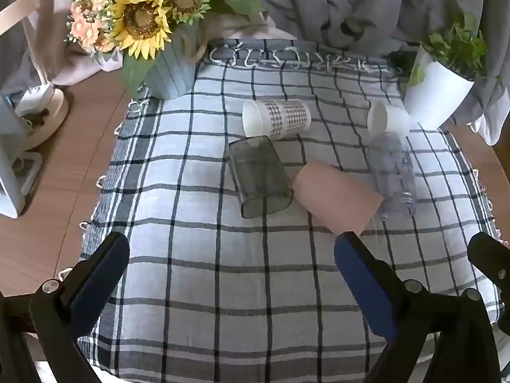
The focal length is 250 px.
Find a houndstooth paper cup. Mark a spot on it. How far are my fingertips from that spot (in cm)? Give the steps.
Where the fingertips would meet: pixel (231, 227), depth ≈ 13.1 cm
Houndstooth paper cup: pixel (271, 118), depth ≈ 34.5 cm
Ahead = object depth - fingertip depth = 34.5 - 13.1 = 21.4 cm
Right of the fingertips ≈ 5.6 cm
Down from the fingertips ≈ -9.6 cm
Total distance = √(ahead² + right² + down²) = √(21.4² + 5.6² + (-9.6)²) = 24.1 cm
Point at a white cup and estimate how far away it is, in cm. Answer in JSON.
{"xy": [384, 118], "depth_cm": 35.4}
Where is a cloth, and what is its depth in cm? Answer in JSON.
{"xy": [222, 302], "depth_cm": 25.3}
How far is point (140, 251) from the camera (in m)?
0.290
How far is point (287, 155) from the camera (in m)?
0.377
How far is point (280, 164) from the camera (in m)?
0.308
